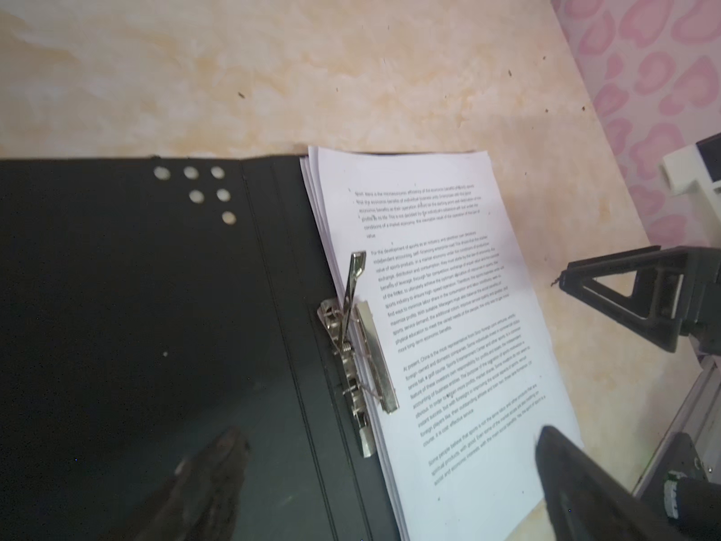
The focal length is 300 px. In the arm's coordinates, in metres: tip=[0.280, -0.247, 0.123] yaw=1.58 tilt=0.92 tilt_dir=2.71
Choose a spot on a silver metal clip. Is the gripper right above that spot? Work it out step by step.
Silver metal clip: at (347, 316)
Where the gripper would land: (296, 415)
Offset right in the picture ≈ 0.021 m
Offset up in the picture ≈ 0.055 m
Picture right, in the arm's axes = (cos(yaw), sin(yaw)) = (cos(1.58), sin(1.58)) = (-0.009, 1.000)
Picture up, in the arm's axes = (-sin(yaw), cos(yaw)) = (-1.000, -0.009)
Move = offset right · picture right + offset up · picture up = 0.021 · (-0.009, 1.000) + 0.055 · (-1.000, -0.009) = (-0.055, 0.021) m
Goal = tip + move = (0.280, -0.247) + (-0.055, 0.021) = (0.225, -0.226) m
Length of the move = √((-0.055)² + 0.021²) = 0.059 m
Lined up (within 0.02 m)? 0.059 ≥ 0.02, so no
